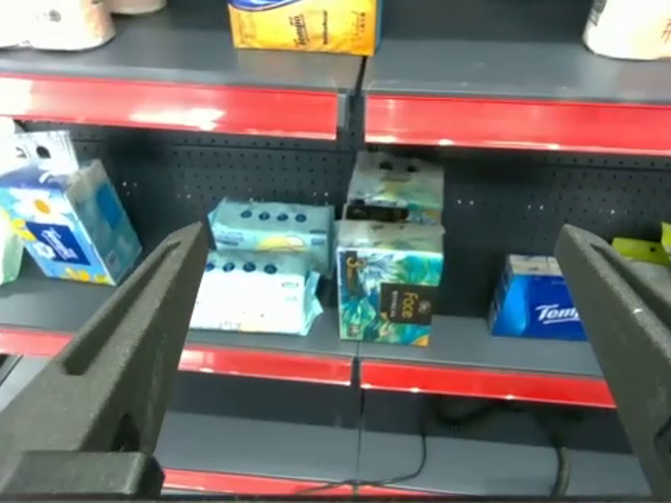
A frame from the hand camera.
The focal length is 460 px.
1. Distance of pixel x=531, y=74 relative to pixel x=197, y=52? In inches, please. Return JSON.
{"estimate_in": 12.2}
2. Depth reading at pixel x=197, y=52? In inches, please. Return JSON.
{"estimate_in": 17.8}
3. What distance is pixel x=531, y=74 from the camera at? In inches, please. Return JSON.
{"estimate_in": 15.4}
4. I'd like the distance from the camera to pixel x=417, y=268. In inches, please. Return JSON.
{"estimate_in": 22.4}
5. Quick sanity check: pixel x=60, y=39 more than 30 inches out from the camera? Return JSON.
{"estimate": false}
